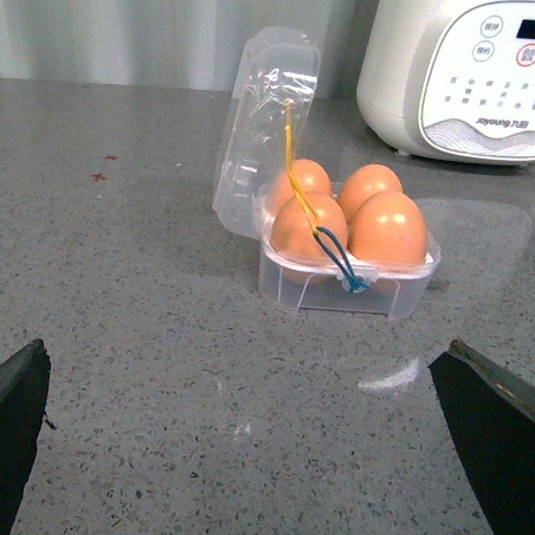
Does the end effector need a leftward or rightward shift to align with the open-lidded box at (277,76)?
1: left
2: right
2

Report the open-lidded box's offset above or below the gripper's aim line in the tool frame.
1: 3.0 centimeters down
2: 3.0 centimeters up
2

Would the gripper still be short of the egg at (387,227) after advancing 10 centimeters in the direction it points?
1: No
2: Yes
2

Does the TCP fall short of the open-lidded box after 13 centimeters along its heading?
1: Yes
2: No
1

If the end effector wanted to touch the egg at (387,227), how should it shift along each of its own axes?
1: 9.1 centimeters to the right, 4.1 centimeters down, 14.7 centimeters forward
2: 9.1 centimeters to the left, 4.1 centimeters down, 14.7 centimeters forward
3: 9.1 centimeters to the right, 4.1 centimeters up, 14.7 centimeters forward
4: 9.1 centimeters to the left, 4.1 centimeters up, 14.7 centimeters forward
1

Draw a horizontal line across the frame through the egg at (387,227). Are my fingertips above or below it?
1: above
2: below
2

